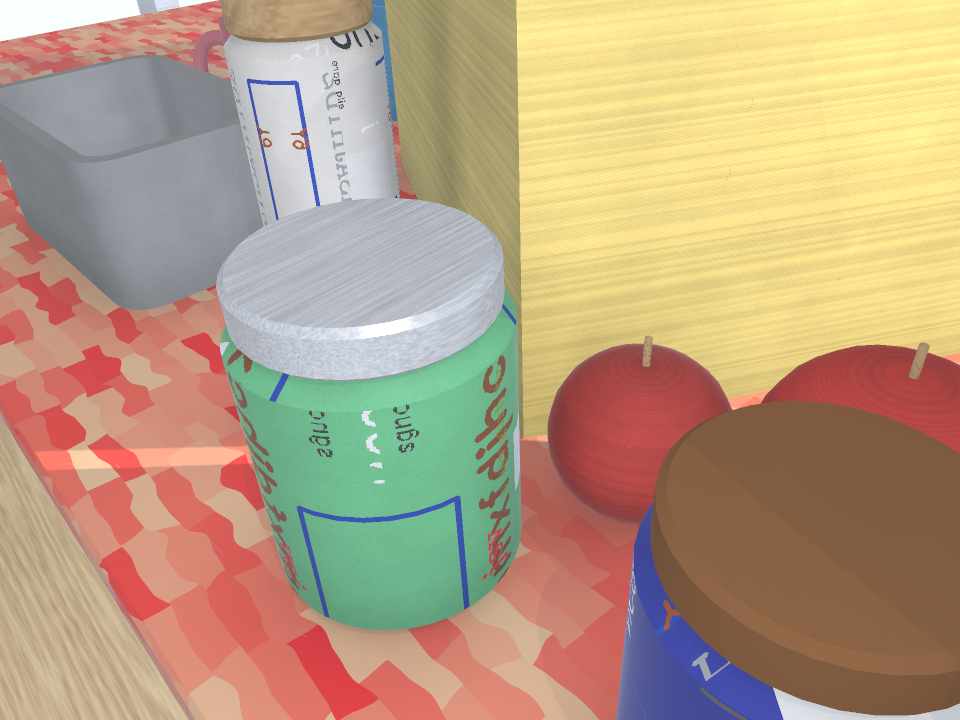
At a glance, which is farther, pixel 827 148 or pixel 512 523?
pixel 827 148

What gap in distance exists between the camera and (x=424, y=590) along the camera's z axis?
222 mm

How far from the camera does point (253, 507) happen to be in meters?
0.281

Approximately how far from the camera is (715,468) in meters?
0.152

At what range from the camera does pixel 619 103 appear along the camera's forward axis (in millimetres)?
237

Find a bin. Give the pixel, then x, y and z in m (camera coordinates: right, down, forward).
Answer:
[138,197], at (-0.161, -0.077, 0.369)

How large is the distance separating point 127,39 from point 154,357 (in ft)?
2.259

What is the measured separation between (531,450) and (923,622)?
18.4cm

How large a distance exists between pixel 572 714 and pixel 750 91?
19.3 centimetres

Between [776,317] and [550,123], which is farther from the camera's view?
[776,317]

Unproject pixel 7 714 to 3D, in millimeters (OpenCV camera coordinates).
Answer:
(-669, 502, 1107)

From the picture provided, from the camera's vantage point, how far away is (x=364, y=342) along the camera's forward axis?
175 millimetres

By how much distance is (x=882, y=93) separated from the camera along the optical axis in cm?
25.6

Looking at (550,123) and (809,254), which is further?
(809,254)

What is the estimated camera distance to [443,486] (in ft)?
0.664

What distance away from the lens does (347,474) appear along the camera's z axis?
0.635 feet

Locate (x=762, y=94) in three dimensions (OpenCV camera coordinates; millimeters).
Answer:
(89, -84, 246)

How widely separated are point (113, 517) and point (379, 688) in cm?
12.4
